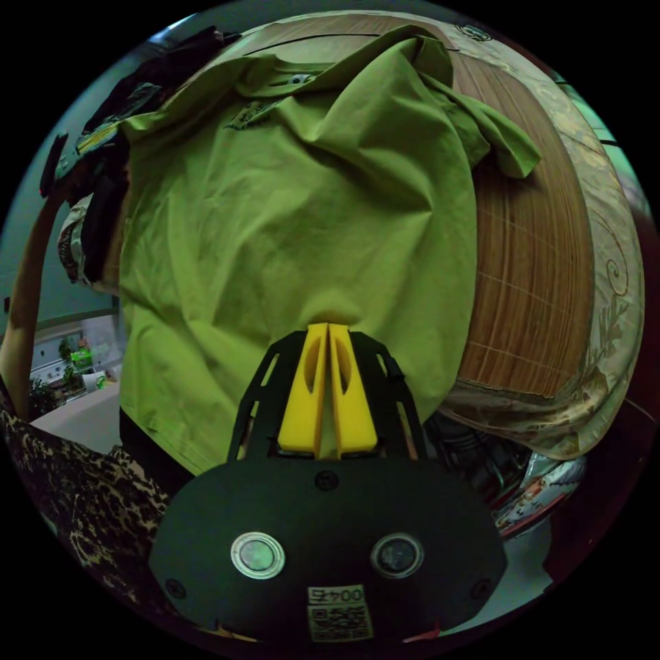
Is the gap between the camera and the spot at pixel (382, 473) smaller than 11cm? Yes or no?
Yes.
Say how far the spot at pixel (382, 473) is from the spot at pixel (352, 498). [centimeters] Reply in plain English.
~1.1cm
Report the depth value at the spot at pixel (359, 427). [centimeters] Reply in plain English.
About 6.5cm.
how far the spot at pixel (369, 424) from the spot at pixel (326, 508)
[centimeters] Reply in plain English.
It comes to 3.4cm.
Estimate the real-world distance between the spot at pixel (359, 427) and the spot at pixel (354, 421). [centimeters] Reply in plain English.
Around 0.3cm.
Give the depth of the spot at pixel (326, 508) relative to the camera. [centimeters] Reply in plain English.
Around 3.8cm.
